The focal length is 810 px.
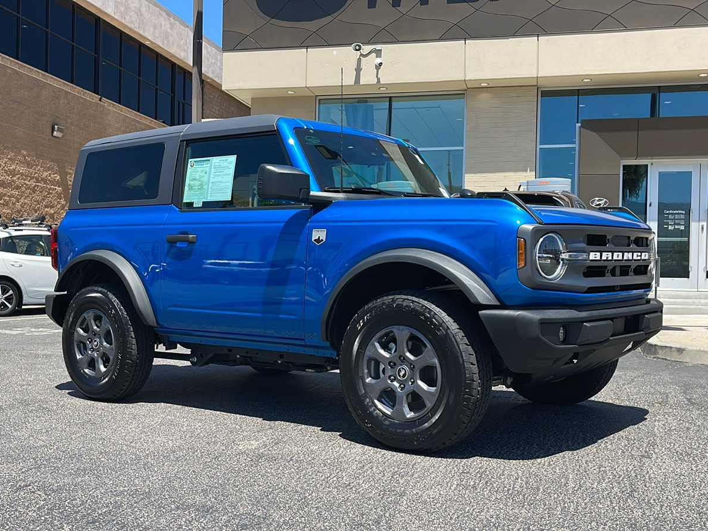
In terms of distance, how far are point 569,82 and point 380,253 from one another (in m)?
14.2

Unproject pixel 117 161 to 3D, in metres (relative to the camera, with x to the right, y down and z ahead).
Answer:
(-1.88, -0.83, 6.45)

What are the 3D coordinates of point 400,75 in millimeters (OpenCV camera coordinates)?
(1017, -4166, 17877)

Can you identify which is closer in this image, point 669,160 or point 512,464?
point 512,464

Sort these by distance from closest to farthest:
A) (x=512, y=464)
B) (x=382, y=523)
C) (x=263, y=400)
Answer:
(x=382, y=523)
(x=512, y=464)
(x=263, y=400)

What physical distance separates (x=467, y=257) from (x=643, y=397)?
2852mm

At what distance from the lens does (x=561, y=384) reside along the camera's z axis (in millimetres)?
6027

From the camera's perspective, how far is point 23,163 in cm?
2437

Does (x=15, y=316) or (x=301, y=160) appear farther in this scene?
(x=15, y=316)

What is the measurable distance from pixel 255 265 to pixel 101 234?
1.62m

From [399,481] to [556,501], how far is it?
2.56 feet

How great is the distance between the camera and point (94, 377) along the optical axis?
20.3 ft

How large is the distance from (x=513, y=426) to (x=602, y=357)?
89 cm

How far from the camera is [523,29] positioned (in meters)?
17.4

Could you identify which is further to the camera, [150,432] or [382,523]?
[150,432]

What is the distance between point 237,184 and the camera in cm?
568

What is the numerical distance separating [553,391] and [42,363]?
5.11 metres

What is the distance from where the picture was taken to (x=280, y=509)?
362cm

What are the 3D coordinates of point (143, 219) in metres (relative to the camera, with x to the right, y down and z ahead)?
(-1.56, -0.34, 6.04)

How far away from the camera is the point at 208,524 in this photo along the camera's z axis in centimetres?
342

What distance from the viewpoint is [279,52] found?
18528 mm

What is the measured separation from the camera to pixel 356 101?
19.1 meters

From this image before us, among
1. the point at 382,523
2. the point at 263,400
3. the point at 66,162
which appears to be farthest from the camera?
the point at 66,162
